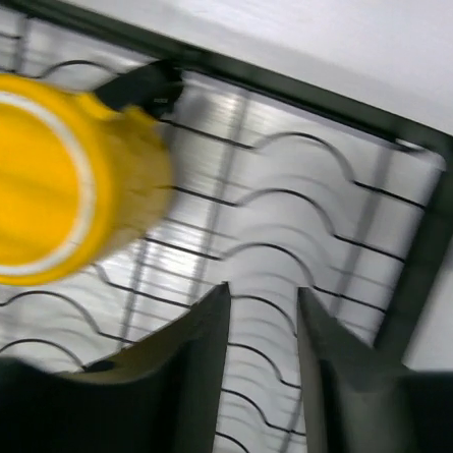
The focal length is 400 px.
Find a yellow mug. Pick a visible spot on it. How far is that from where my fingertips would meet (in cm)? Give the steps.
Where the fingertips would meet: pixel (262, 294), depth ≈ 14.9 cm
Yellow mug: pixel (25, 187), depth ≈ 15.2 cm
Ahead = object depth − fingertip depth = 15.2 − 14.9 = 0.3 cm
Right of the fingertips ≈ -9.1 cm
Down from the fingertips ≈ -4.0 cm
Total distance = √(ahead² + right² + down²) = √(0.3² + (-9.1)² + (-4.0)²) = 9.9 cm
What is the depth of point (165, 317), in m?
0.282
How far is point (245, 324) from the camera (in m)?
0.281
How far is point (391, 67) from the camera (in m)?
0.247
